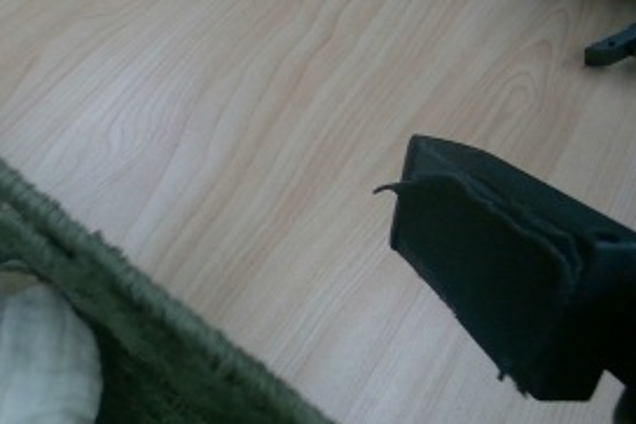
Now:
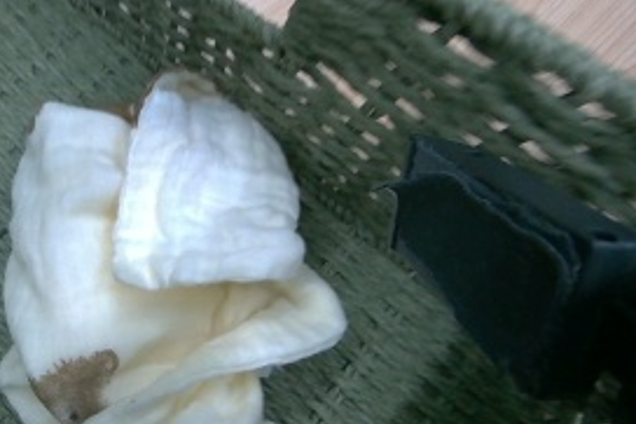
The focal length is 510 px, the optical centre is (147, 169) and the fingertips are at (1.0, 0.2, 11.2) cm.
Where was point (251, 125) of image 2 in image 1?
[64, 317]
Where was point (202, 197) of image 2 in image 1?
[4, 406]
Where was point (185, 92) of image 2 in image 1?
[5, 287]
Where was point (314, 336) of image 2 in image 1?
out of view
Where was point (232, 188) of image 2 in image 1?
[33, 394]
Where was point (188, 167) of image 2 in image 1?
out of view
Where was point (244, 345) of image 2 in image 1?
out of view
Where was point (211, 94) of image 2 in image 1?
[33, 284]
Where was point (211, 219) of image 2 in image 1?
out of view
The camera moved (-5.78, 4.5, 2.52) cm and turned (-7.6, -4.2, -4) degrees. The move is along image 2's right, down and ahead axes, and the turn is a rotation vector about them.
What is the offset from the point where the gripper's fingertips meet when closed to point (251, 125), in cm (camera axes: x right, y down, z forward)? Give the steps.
In image 1: (64, 317)
Lens distortion: small
With the camera's turn undone = (64, 317) rotated by (7.6, 4.2, 4) degrees = (96, 240)
Parallax in x = 96 - 251 = -155 px
Pixels from centre = 96 - 147 = -51 px
Depth = (focal length * move right - pixels from centre * move ahead) / parallax = (510 * (-5.78) - (-51) * 2.52) / (-155) = (-2947.8 - (-128.52)) / (-155) = -2819.28 / (-155) = 18.2 cm
Right of the camera = (x - centre x) * depth / focal length = (251 - 147) * 18.2 / 510 = 3.7 cm
Down from the camera = (y - centre y) * depth / focal length = (125 - 169) * 18.2 / 510 = -1.6 cm
From the fingertips = (right, down, depth) - fingertips = (3.7, -1.6, 18.2) - (1.0, 0.2, 11.2) = (2.7, -1.8, 7.0) cm
Between the fingers? no
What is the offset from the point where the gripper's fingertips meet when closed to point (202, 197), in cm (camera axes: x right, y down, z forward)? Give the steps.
In image 1: (4, 406)
Lens distortion: small
With the camera's turn undone = (4, 406) rotated by (7.6, 4.2, 4) degrees = (37, 316)
Parallax in x = 37 - 202 = -165 px
Pixels from centre = 37 - 147 = -110 px
Depth = (focal length * move right - pixels from centre * move ahead) / parallax = (510 * (-5.78) - (-110) * 2.52) / (-165) = (-2947.8 - (-277.2)) / (-165) = -2670.6 / (-165) = 16.2 cm
Right of the camera = (x - centre x) * depth / focal length = (202 - 147) * 16.2 / 510 = 1.7 cm
Down from the camera = (y - centre y) * depth / focal length = (197 - 169) * 16.2 / 510 = 0.9 cm
From the fingertips = (right, down, depth) - fingertips = (1.7, 0.9, 16.2) - (1.0, 0.2, 11.2) = (0.7, 0.7, 5.0) cm
Between the fingers? no
